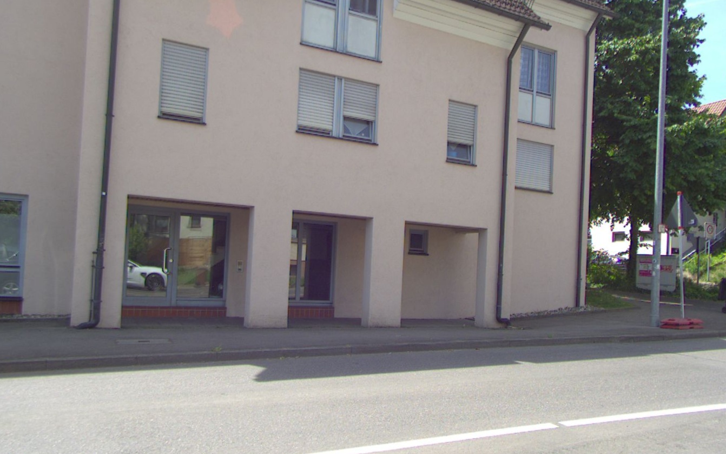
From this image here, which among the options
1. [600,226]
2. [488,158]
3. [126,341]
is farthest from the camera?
[600,226]

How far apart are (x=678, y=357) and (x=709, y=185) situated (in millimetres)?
12428

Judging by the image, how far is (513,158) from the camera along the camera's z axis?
43.3 feet

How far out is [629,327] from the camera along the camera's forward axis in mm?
11073

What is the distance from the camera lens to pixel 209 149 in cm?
967

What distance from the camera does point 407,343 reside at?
27.0 feet

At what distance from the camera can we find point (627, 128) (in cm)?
1777

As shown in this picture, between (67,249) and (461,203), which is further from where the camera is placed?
(461,203)

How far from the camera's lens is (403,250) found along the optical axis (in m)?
13.7

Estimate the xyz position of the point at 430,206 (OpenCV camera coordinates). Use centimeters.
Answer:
(148, -43, 1199)

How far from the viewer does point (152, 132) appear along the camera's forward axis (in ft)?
30.1

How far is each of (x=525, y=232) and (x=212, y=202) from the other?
9.00 m

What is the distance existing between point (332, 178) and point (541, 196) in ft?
25.6

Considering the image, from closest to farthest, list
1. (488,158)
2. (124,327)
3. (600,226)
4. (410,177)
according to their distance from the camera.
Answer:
(124,327)
(410,177)
(488,158)
(600,226)

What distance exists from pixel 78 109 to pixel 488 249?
9.32 metres

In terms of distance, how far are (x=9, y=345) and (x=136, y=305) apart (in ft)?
13.7

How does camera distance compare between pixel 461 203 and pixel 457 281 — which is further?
pixel 457 281

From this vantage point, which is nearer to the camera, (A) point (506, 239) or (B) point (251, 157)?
(B) point (251, 157)

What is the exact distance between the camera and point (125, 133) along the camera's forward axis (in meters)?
8.97

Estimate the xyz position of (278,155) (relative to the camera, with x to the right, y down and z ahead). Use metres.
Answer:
(-1.63, -1.33, 10.29)

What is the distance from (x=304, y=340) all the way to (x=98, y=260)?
12.6 feet

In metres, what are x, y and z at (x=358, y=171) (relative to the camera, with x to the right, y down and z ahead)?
(-0.09, -1.11, 11.15)

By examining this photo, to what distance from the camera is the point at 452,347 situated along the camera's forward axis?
840cm
